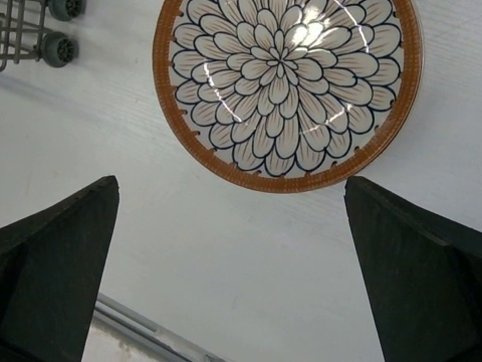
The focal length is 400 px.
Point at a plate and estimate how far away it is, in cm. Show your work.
Location: (286, 53)
Edges: (153, 54), (421, 54)
Size in the image = 421 - 153 = 268 px
Real size ≈ 20.3 cm
Distance from the camera = focal length * real size / size in the image = 400 * 20.3 / 268 = 30.3 cm
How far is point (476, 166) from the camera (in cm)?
30.0
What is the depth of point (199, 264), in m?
0.40
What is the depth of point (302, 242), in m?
0.35
